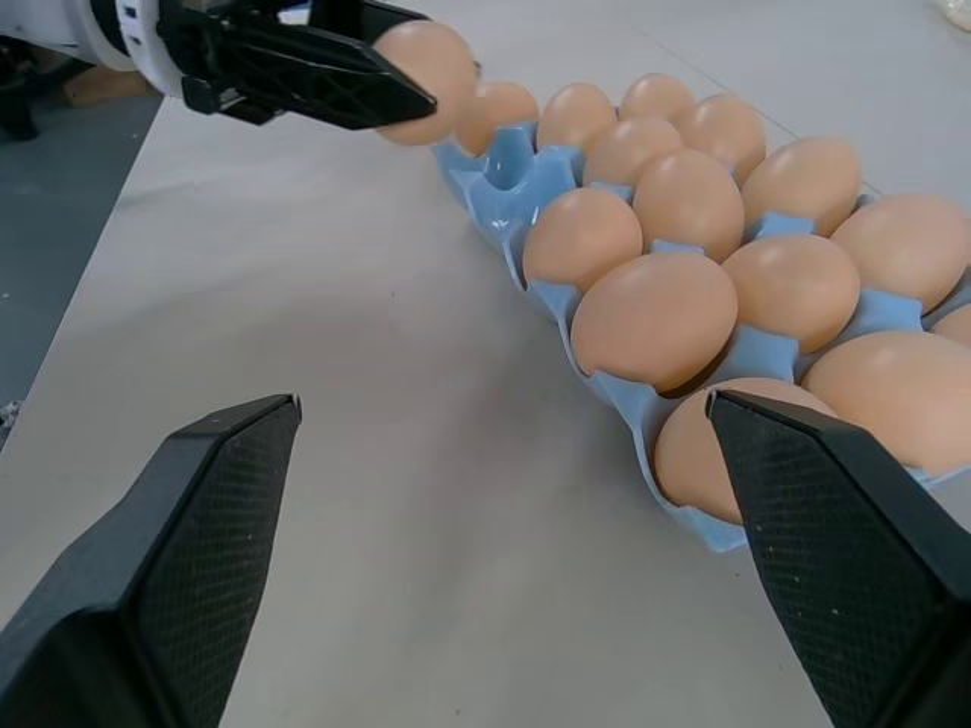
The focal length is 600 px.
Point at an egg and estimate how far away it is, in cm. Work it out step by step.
Location: (656, 319)
Endpoints: (582, 300), (730, 334)
Size in pixels = √((730 - 582)² + (334 - 300)²) = 152 px
True size ≈ 4.4 cm
Distance from the camera = focal length · true size / size in pixels = 600 · 4.4 / 152 = 17.4 cm
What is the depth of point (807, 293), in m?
0.177
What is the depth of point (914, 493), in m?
0.066
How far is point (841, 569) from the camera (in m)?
0.069
